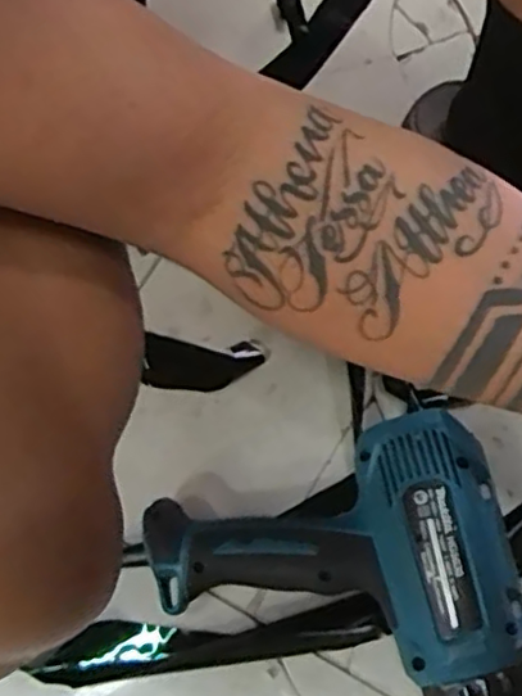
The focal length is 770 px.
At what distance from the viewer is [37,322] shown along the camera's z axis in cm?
23.8

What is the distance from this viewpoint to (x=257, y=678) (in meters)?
0.441

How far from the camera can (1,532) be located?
207mm

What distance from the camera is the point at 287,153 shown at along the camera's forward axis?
254 mm

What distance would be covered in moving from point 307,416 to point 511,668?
0.201 meters

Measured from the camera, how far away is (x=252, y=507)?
48.6 centimetres

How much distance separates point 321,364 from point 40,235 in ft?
0.945

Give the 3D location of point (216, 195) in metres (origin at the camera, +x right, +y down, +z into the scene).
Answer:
(-0.013, -0.048, 0.253)

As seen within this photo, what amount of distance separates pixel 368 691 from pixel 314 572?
8.0 centimetres

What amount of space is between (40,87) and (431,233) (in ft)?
0.398

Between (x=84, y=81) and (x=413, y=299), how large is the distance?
0.379ft

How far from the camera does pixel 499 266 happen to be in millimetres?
246

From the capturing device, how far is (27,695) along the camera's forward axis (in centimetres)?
45.5

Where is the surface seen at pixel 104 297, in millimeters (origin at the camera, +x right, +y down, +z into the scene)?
(-50, -15, 261)

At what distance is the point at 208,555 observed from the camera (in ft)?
1.446

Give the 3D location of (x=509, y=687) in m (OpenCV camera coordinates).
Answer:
(0.125, 0.171, 0.366)

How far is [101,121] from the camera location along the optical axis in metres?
0.221

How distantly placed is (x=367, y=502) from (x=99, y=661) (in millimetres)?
192
